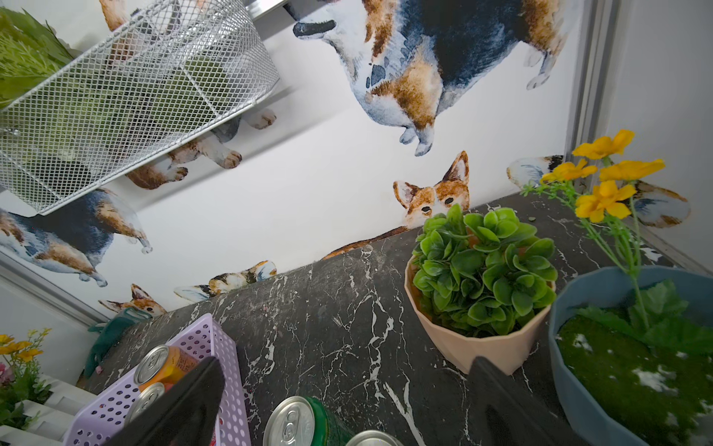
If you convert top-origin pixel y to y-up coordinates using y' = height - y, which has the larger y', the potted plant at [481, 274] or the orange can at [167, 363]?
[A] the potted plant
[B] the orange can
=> [A] the potted plant
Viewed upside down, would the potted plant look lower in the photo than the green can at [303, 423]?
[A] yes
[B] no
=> [A] yes
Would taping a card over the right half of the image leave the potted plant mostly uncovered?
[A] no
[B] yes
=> [A] no
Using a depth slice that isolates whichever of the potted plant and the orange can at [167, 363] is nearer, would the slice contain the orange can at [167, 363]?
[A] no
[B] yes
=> [A] no
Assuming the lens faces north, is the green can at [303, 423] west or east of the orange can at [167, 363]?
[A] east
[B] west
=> [A] east
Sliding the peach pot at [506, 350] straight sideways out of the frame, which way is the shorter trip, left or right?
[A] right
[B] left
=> [A] right
